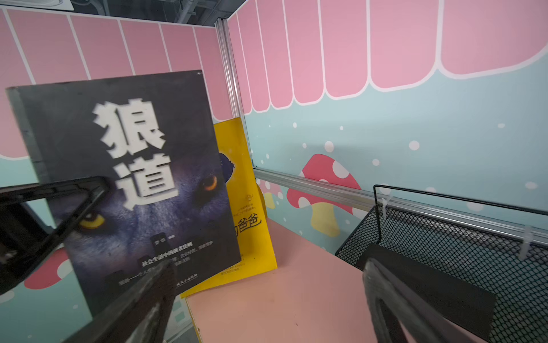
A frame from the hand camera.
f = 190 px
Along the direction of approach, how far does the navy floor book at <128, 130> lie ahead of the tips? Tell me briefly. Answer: Close to 11.2 centimetres.
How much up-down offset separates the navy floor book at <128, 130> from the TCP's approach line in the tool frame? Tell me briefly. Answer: Looks like 3.4 centimetres up.
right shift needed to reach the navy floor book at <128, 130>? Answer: No
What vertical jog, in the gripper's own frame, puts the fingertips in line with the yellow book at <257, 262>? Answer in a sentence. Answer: The gripper should go 16.2 centimetres down.
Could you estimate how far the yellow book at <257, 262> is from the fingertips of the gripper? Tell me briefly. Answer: roughly 20.9 centimetres
